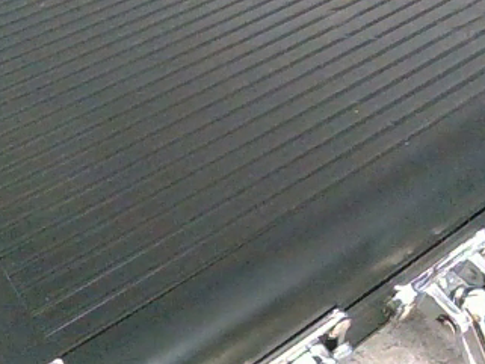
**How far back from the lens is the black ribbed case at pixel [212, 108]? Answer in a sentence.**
The distance from the camera to the black ribbed case at pixel [212, 108] is 136 millimetres.

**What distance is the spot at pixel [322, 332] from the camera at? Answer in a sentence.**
In this image, the depth of the spot at pixel [322, 332] is roughly 115 millimetres.

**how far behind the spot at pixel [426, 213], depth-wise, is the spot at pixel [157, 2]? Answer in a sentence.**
Seen from the camera, the spot at pixel [157, 2] lies further off than the spot at pixel [426, 213] by about 40 millimetres.

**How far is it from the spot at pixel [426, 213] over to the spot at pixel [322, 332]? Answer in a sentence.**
The actual distance between the spot at pixel [426, 213] and the spot at pixel [322, 332] is close to 33 millimetres.

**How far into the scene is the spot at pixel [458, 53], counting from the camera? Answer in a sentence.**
The spot at pixel [458, 53] sits 149 millimetres from the camera.

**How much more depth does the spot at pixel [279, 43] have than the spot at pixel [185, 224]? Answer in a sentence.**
Along the optical axis, the spot at pixel [279, 43] is offset behind the spot at pixel [185, 224] by 36 millimetres.

